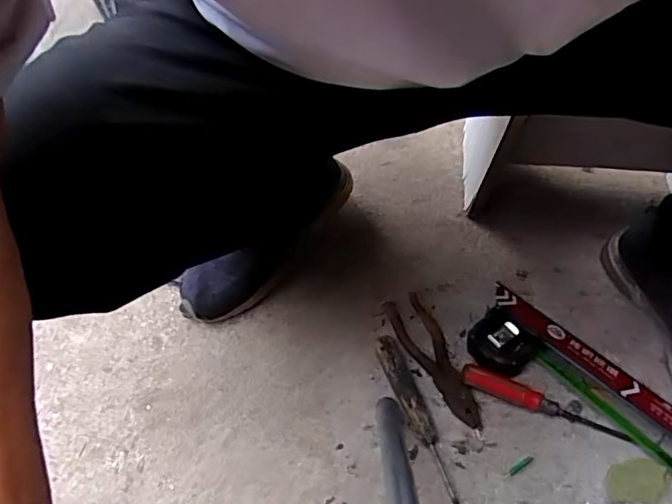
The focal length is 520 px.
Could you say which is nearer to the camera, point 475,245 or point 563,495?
point 563,495

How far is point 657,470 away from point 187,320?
55.2 centimetres

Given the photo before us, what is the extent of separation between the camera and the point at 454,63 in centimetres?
30.5

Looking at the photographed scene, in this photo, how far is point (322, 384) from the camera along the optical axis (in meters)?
0.61

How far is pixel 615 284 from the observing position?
2.219 feet

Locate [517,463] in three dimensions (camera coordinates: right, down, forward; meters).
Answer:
(0.194, 0.227, 0.555)

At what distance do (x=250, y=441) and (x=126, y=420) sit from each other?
0.478ft

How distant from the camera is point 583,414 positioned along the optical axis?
0.58 metres

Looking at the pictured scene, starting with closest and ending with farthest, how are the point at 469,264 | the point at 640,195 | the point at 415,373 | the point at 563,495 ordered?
the point at 563,495 < the point at 415,373 < the point at 469,264 < the point at 640,195

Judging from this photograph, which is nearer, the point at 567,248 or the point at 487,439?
the point at 487,439

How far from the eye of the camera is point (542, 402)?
22.50 inches

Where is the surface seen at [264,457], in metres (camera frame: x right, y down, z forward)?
(-0.078, 0.223, 0.564)

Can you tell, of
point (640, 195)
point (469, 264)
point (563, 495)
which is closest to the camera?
point (563, 495)

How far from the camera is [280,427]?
58.2 cm

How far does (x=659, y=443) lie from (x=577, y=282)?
0.684 ft

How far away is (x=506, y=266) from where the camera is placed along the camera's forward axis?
2.289ft

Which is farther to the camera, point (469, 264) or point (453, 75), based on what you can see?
point (469, 264)

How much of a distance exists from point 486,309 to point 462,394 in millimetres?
129

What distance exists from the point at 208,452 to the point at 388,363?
0.724ft

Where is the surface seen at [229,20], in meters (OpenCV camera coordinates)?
(-0.076, -0.166, 0.373)

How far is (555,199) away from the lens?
0.76 metres

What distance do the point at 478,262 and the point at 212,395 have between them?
0.38 m

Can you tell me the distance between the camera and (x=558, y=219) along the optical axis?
73.9cm
